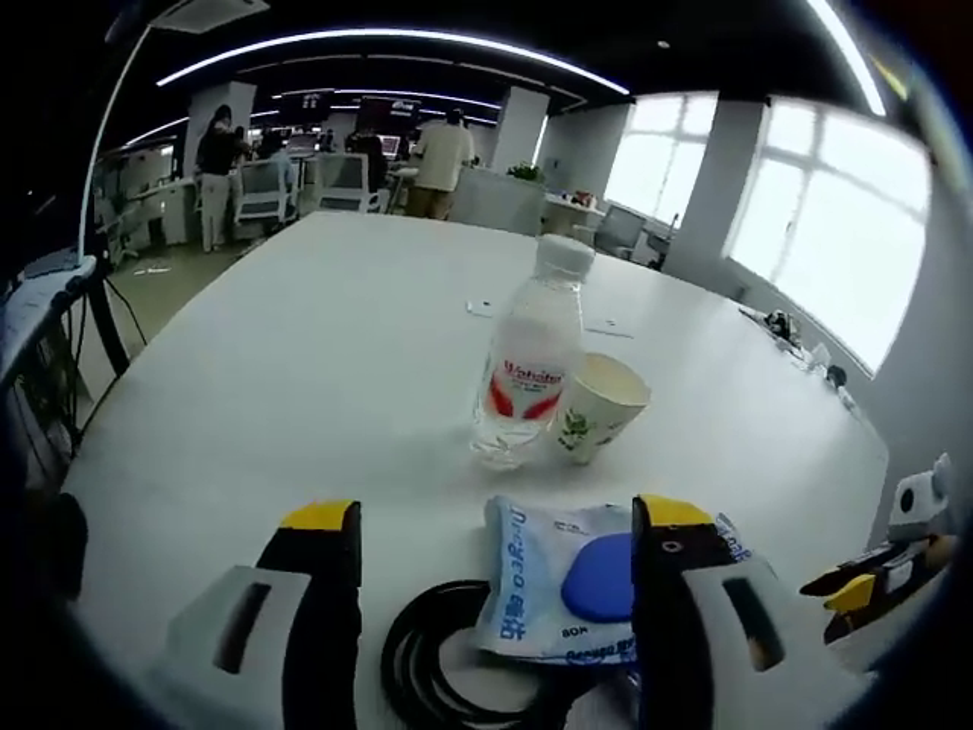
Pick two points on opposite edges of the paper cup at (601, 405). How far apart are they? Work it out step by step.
Actual size ~ 9.6 cm
Opposite edges: (573, 462), (623, 363)
Size in pixels = sqrt((623 - 573)**2 + (462 - 363)**2) = 111 px
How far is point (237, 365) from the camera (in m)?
0.256
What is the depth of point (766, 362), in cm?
66.4
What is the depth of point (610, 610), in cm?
13.3
